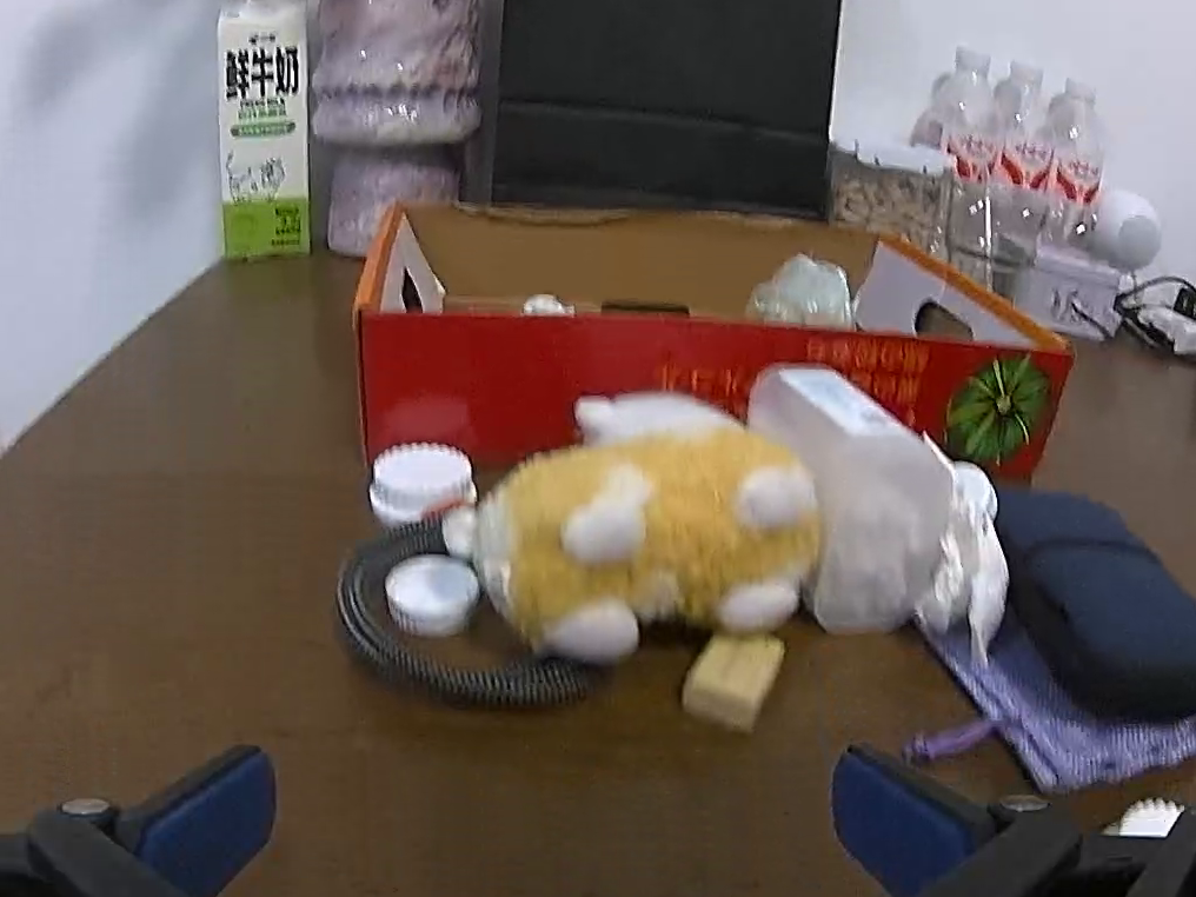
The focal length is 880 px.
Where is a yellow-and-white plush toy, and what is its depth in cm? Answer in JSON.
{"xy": [658, 538], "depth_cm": 23.6}
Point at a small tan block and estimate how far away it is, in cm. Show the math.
Position in the image: (735, 679)
Edge pixels: (696, 660), (770, 691)
Size in pixels = √((770 − 696)² + (691 − 660)²) = 80 px
Physical size ≈ 2.4 cm
Depth = focal length × physical size / size in pixels = 880 × 2.4 / 80 = 26.4 cm
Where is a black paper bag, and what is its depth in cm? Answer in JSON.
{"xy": [670, 44], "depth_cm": 57.9}
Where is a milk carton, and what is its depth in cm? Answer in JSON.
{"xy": [264, 126], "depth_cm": 61.8}
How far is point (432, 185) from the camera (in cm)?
64.5
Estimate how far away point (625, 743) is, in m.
0.243
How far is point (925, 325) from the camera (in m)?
0.496
